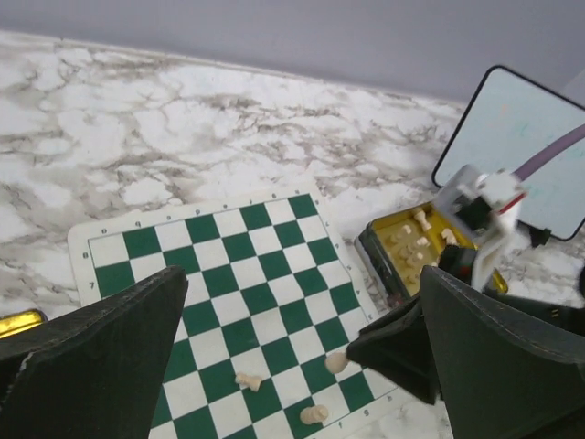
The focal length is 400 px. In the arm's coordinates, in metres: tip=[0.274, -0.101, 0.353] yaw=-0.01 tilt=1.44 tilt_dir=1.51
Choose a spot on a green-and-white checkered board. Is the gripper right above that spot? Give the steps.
Green-and-white checkered board: pixel (278, 308)
Spot straight below the gripper: (203, 401)
Gap right in the picture ≈ 0.074 m
Gap up in the picture ≈ 0.110 m
Picture right, in the arm's axes = (cos(yaw), sin(yaw)) = (cos(-0.01), sin(-0.01)) = (1.000, -0.010)
Picture up, in the arm's axes = (-sin(yaw), cos(yaw)) = (0.010, 1.000)
Move = gap right · picture right + gap up · picture up = 0.074 · (1.000, -0.010) + 0.110 · (0.010, 1.000) = (0.075, 0.109) m
New position = tip + move = (0.274, -0.101) + (0.075, 0.109) = (0.349, 0.008) m
Length of the move = √(0.075² + 0.109²) = 0.132 m
Lined up (within 0.02 m)? 0.132 ≥ 0.02, so no
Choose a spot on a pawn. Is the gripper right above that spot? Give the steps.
Pawn: pixel (313, 413)
Spot straight below the gripper: (203, 401)
Gap right in the picture ≈ 0.109 m
Gap up in the picture ≈ -0.013 m
Picture right, in the arm's axes = (cos(yaw), sin(yaw)) = (cos(-0.01), sin(-0.01)) = (1.000, -0.010)
Picture up, in the arm's axes = (-sin(yaw), cos(yaw)) = (0.010, 1.000)
Move = gap right · picture right + gap up · picture up = 0.109 · (1.000, -0.010) + (-0.013) · (0.010, 1.000) = (0.109, -0.014) m
New position = tip + move = (0.274, -0.101) + (0.109, -0.014) = (0.383, -0.115) m
Length of the move = √(0.109² + (-0.014)²) = 0.110 m
Lined up (within 0.02 m)? 0.110 ≥ 0.02, so no
